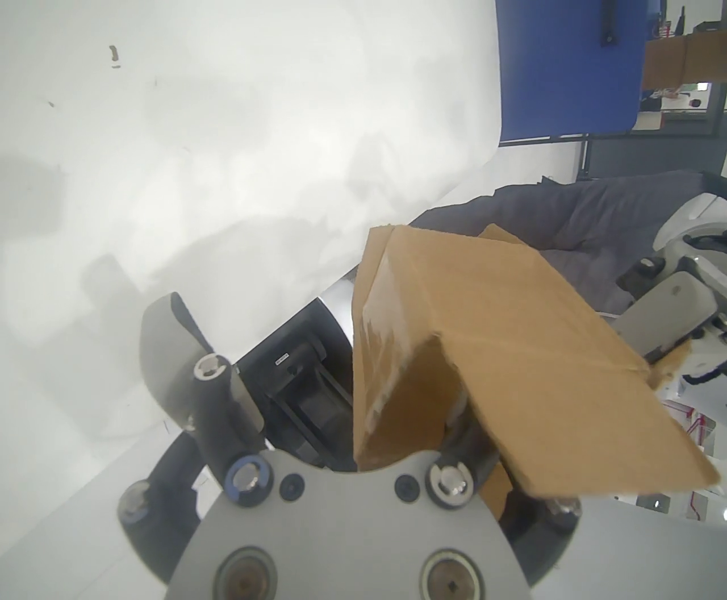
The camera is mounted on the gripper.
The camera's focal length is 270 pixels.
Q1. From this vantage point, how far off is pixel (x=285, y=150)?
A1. Pixel (x=285, y=150) sits about 21.9 cm away.

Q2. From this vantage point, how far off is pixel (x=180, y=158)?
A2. Pixel (x=180, y=158) sits about 17.2 cm away.

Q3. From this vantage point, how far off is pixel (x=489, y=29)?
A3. Pixel (x=489, y=29) sits about 37.4 cm away.

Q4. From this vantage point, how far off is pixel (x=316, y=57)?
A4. Pixel (x=316, y=57) sits about 21.6 cm away.

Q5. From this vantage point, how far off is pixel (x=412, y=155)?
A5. Pixel (x=412, y=155) sits about 32.7 cm away.

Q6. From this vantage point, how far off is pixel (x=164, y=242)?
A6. Pixel (x=164, y=242) sits about 17.8 cm away.

